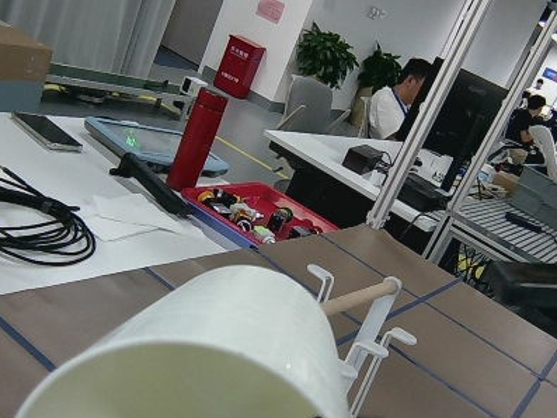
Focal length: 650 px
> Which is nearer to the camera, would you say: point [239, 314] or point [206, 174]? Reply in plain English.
Of point [239, 314] and point [206, 174], the one in front from the camera's view is point [239, 314].
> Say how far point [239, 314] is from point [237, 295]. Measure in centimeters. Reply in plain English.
Straight-line distance, point [239, 314] to point [237, 295]: 1.6 centimetres.
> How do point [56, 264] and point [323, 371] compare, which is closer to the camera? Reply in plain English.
Looking at point [56, 264] and point [323, 371], the camera sits closer to point [323, 371].
